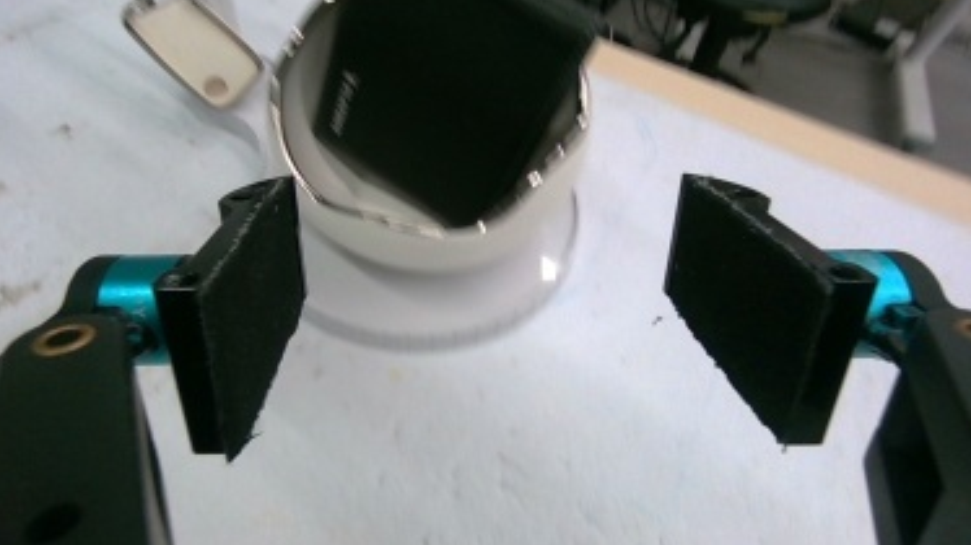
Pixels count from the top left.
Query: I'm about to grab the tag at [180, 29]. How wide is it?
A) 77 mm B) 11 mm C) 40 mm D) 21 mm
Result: C
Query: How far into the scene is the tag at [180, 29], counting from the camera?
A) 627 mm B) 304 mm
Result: B
